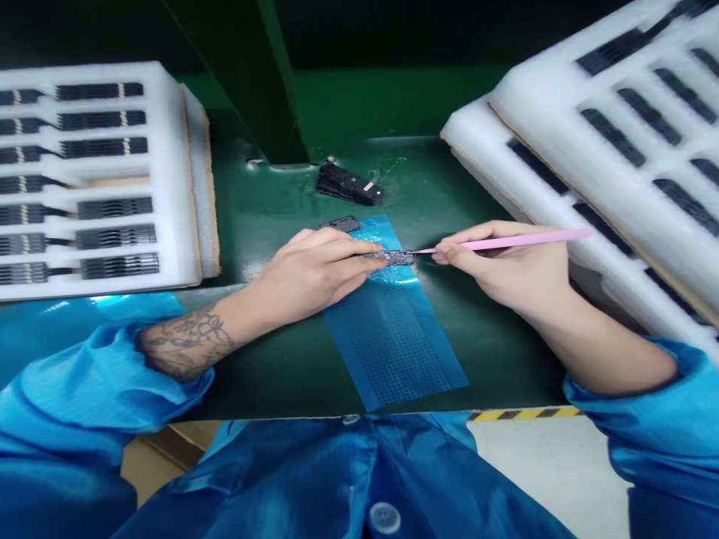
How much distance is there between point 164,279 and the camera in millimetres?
185

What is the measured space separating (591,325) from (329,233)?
230 millimetres

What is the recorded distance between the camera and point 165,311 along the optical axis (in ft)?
0.79

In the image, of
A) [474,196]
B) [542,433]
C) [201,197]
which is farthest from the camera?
[542,433]

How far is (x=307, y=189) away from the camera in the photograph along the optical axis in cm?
25.2

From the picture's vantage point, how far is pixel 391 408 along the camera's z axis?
0.24 m

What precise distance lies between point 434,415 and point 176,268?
433mm

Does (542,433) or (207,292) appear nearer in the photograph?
(207,292)

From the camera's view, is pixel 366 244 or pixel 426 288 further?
pixel 426 288

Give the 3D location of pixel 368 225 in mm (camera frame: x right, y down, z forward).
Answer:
(10, -62, 254)

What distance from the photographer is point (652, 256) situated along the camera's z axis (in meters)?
0.20

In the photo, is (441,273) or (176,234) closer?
(176,234)

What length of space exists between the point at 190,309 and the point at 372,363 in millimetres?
205

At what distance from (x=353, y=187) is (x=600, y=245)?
223 millimetres

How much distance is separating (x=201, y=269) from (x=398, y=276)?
0.19 meters

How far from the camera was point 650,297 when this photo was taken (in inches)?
8.07

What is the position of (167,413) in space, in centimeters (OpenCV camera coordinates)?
(-15.9, 15.8, 18.8)

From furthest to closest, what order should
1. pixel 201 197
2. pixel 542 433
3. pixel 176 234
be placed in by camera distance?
pixel 542 433 > pixel 201 197 > pixel 176 234

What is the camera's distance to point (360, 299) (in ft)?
0.82

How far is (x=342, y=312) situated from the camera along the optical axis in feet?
0.81

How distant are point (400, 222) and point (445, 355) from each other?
0.19m

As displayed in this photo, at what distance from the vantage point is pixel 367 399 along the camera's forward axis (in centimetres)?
24.1

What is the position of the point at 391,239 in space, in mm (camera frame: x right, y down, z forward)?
(34, -43, 255)
